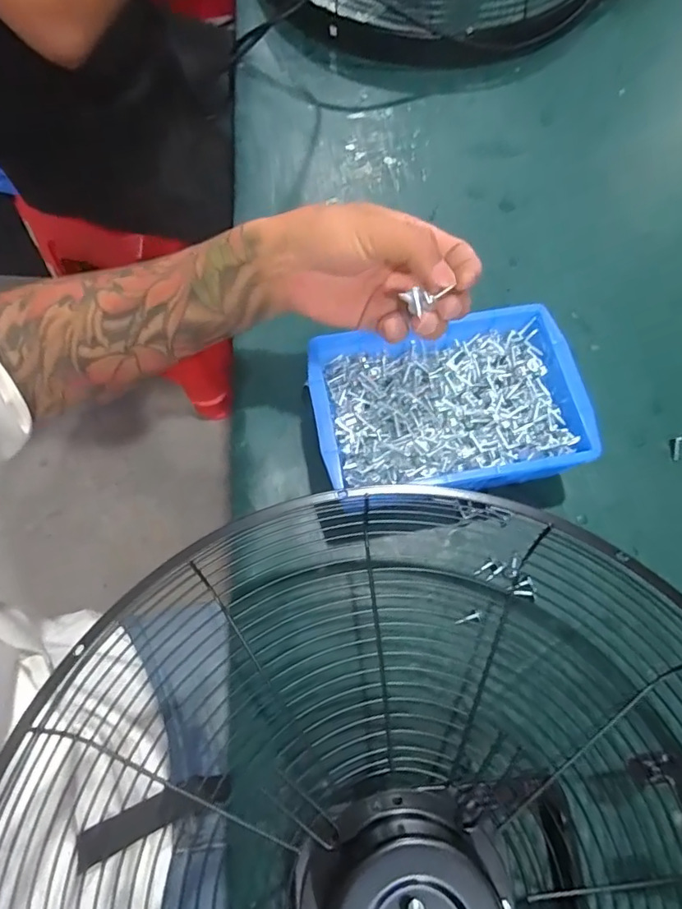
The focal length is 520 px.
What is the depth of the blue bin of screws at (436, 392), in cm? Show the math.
Edge pixels: (317, 436), (589, 395)
Actual size ≈ 22.1 cm
Apparent size = √((589 − 317)² + (436 − 395)²) = 275 px
Distance from the camera = focal length × actual size ÷ apparent size = 520 × 22.1 ÷ 275 = 41.8 cm
